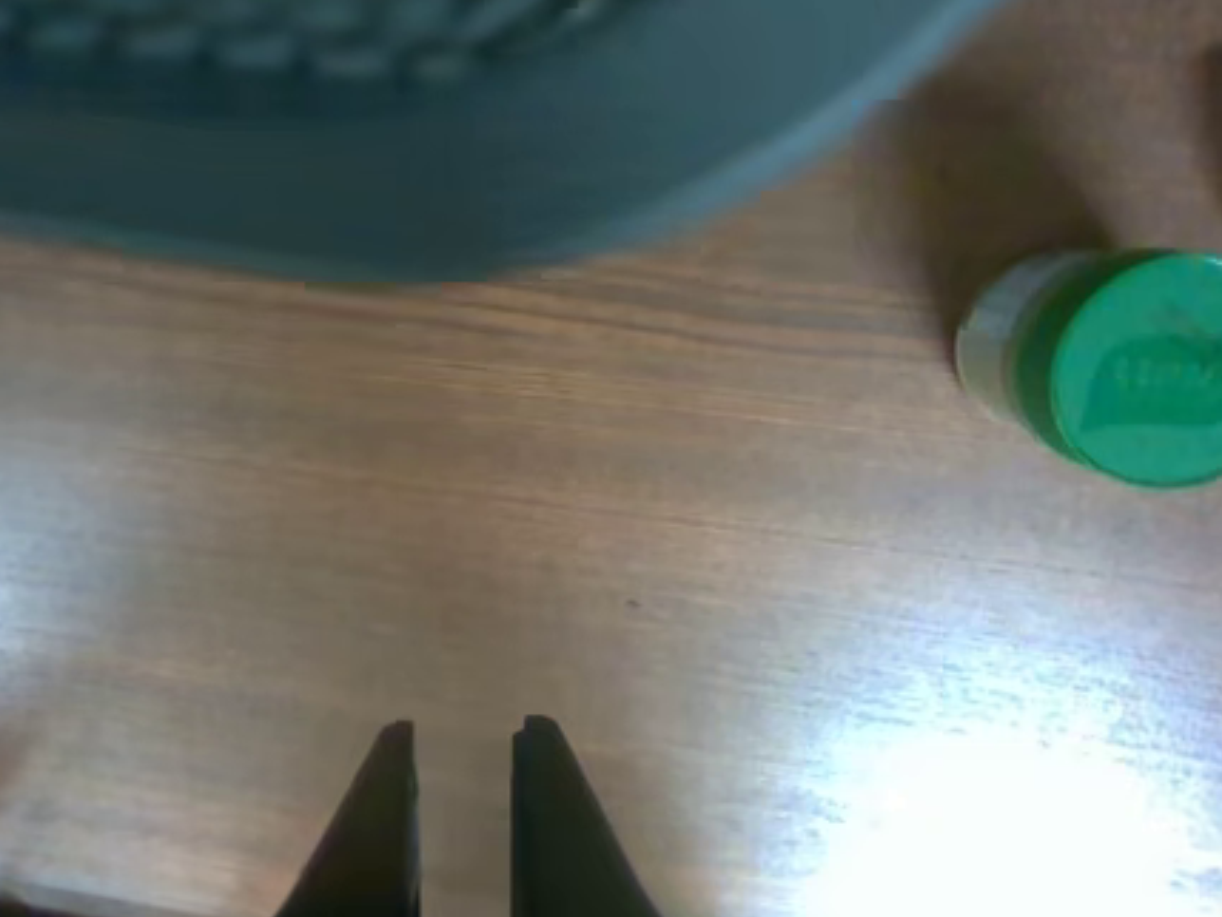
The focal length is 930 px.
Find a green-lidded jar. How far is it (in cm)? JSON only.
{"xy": [1129, 348], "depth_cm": 25.3}
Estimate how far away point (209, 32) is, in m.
0.332
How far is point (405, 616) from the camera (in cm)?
39.7
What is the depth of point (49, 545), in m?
0.418
